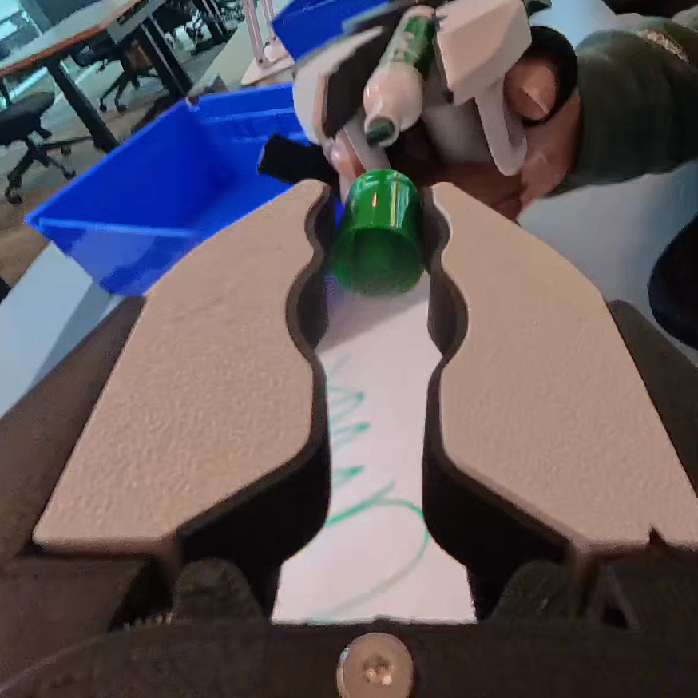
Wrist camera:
the surface at (482, 66) camera distance (mm) = 159
camera-to-surface at (208, 468) distance (mm) = 74
camera distance difference the surface at (622, 195) vs the surface at (148, 389) (mm) = 329
depth at the surface at (358, 420) (mm) = 381
lens-to-surface at (644, 653) distance (mm) = 56
the surface at (316, 652) z distance from camera (mm) = 57
